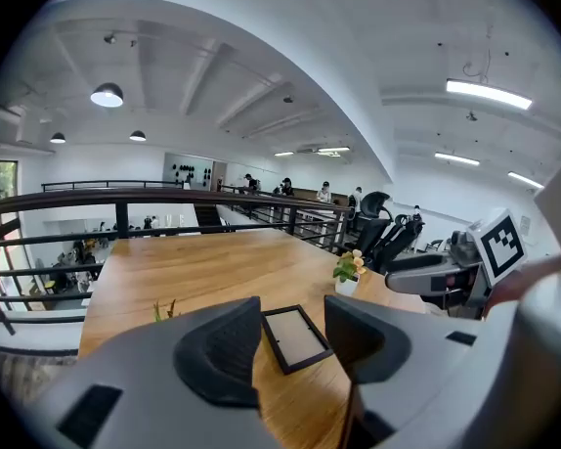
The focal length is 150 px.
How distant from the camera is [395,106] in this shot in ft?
7.03

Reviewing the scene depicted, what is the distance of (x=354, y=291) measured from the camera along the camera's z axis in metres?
0.46

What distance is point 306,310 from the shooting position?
35.5 centimetres

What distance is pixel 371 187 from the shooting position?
4.54m

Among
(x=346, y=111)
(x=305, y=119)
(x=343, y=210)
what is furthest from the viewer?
(x=305, y=119)

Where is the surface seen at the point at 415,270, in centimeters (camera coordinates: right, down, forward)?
(17.2, 5.9, 14.1)

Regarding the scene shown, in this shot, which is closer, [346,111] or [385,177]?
[346,111]

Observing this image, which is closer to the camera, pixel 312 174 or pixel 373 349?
pixel 373 349

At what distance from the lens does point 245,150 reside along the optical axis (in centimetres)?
571.9

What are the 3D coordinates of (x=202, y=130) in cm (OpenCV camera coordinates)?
(-285.0, -339.0, 454.1)

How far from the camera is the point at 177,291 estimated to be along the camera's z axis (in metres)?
0.33

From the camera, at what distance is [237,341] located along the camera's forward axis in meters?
0.07

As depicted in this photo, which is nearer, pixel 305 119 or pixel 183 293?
pixel 183 293

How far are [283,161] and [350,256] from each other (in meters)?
6.01

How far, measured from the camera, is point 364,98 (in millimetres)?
1697

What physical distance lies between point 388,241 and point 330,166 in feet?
15.14

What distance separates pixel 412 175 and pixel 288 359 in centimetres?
577.8

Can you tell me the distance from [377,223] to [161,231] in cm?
121.0

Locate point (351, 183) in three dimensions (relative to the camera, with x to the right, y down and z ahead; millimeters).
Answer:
(2599, -1533, 4988)

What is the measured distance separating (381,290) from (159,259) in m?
0.84

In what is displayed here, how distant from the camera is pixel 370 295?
1.444 feet

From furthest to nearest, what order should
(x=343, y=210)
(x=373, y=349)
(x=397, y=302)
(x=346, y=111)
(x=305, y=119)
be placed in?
(x=305, y=119)
(x=343, y=210)
(x=346, y=111)
(x=397, y=302)
(x=373, y=349)

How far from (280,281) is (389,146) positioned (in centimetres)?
433.3
